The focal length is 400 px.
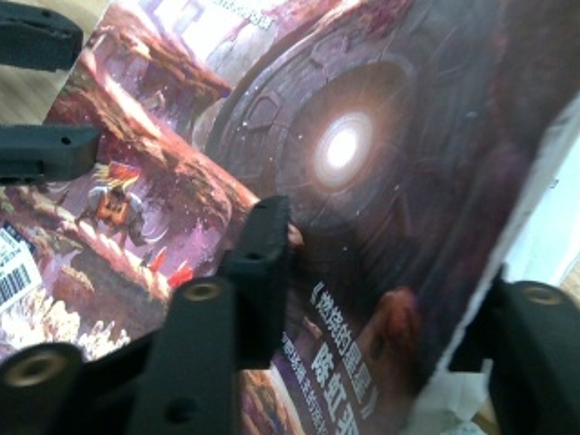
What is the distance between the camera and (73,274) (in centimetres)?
16.2

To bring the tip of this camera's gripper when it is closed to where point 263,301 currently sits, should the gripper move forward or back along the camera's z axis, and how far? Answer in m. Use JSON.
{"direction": "back", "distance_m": 0.034}

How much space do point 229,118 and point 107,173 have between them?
2.14 inches

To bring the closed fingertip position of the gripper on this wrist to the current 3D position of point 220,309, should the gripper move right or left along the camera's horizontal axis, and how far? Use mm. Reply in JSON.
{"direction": "left", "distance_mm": 28}

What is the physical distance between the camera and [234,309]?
6.9 cm

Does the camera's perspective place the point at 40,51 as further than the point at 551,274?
Yes

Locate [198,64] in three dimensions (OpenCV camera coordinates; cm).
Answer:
(-3.3, -5.6, 14.7)

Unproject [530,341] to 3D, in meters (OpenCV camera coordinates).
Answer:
(0.036, 0.019, 0.057)

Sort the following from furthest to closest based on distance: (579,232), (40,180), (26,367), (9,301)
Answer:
(9,301) → (40,180) → (579,232) → (26,367)

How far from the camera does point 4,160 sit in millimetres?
131

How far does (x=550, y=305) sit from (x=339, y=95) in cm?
8.6

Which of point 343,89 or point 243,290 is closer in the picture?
point 243,290

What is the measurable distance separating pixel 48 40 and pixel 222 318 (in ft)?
0.477

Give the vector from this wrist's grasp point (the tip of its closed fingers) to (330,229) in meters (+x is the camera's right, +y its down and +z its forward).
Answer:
(-0.004, -0.003, 0.009)

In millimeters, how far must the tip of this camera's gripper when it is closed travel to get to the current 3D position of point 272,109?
54

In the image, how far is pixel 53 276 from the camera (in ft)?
0.543

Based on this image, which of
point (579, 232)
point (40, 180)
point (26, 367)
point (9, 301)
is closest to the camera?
point (26, 367)

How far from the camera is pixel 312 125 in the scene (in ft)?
0.423

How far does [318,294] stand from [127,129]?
98mm

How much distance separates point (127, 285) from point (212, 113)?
72mm

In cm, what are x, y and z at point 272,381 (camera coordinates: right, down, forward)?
(-0.5, 5.0, 12.0)

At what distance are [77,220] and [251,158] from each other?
7.8cm

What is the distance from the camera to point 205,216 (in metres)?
0.141

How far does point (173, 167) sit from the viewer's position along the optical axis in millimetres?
147

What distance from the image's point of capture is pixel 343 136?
0.401ft

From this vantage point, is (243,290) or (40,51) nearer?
(243,290)

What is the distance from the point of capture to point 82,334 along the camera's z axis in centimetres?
15.9
